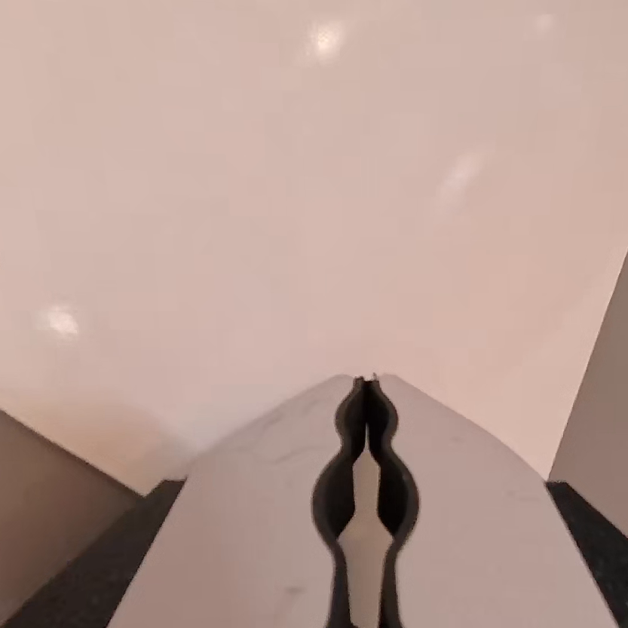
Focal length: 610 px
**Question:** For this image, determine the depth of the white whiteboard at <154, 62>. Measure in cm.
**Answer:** Approximately 13.9 centimeters

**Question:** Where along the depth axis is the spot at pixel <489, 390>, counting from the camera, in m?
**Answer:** Approximately 0.174 meters

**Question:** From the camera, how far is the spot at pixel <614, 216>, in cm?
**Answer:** Approximately 23.2 centimeters

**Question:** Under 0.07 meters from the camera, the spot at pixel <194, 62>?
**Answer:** No

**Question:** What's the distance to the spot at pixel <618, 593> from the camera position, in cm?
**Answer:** Approximately 6.7 centimeters

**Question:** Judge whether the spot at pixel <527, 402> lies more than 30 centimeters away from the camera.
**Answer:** No

